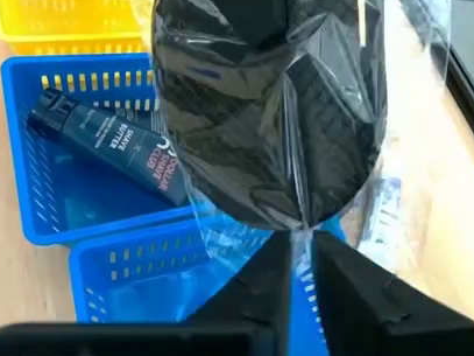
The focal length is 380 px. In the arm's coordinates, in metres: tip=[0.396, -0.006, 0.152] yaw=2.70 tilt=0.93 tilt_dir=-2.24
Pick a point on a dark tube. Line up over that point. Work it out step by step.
Dark tube: pixel (110, 144)
Going straight down, the gripper lands at: (299, 246)
Error right in the picture ≈ -0.072 m
Error up in the picture ≈ 0.087 m
Picture right, in the arm's axes = (cos(yaw), sin(yaw)) = (cos(2.70), sin(2.70)) = (-0.904, 0.427)
Picture up, in the arm's axes = (-sin(yaw), cos(yaw)) = (-0.427, -0.904)
Move = error right · picture right + error up · picture up = -0.072 · (-0.904, 0.427) + 0.087 · (-0.427, -0.904) = (0.028, -0.109) m
Goal = tip + move = (0.396, -0.006) + (0.028, -0.109) = (0.424, -0.115) m
Distance to move = √(0.028² + (-0.109)²) = 0.113 m
Lined up before the move (within 0.02 m)? 0.113 ≥ 0.02, so no
